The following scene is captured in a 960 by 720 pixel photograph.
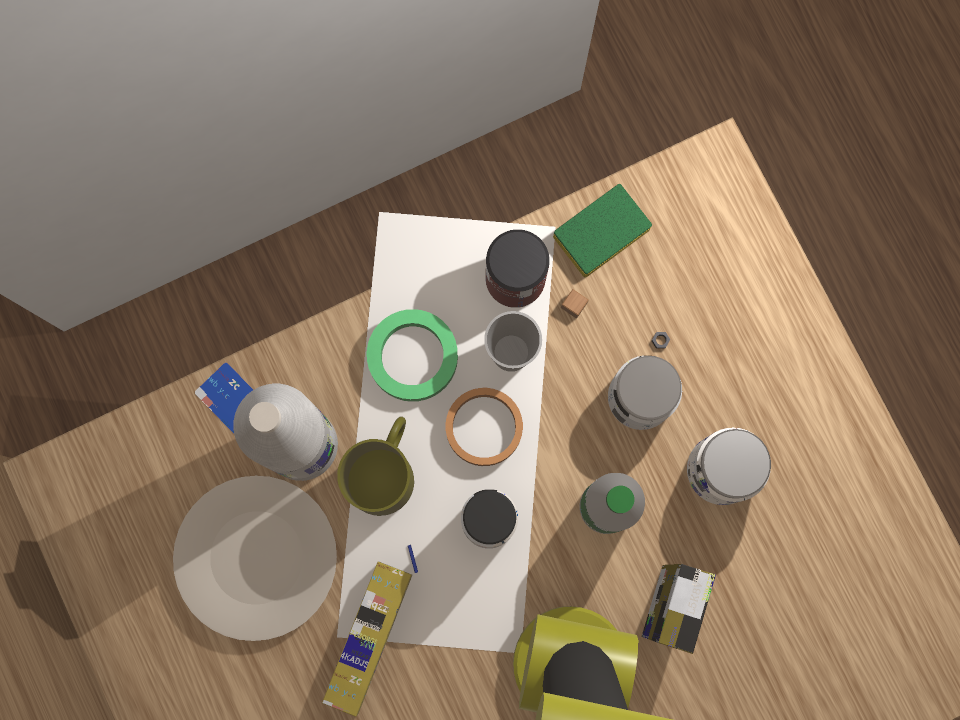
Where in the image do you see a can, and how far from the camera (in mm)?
(516, 268), 1668 mm

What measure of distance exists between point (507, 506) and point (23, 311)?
127.8cm

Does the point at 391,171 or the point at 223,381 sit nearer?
the point at 223,381

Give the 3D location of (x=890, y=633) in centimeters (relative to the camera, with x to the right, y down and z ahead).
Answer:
(48.9, 32.6, 171.6)

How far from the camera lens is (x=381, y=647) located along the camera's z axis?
1675 mm

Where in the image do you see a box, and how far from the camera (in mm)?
[678,606], 1560 mm

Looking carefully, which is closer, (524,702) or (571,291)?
(524,702)

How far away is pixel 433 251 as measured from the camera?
70.19 inches

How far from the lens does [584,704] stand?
3.858 ft

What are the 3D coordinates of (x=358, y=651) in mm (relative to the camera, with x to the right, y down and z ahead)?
(-141, 339, 1674)

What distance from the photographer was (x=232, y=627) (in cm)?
170.1

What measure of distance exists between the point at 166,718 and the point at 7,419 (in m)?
0.991

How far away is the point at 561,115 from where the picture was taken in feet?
8.540

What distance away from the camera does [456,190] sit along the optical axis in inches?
101.66

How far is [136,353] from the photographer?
2.537 meters

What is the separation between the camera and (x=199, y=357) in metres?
2.536

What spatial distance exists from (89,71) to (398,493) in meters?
0.607

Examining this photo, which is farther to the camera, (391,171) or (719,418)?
(391,171)

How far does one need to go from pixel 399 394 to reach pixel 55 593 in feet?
1.541
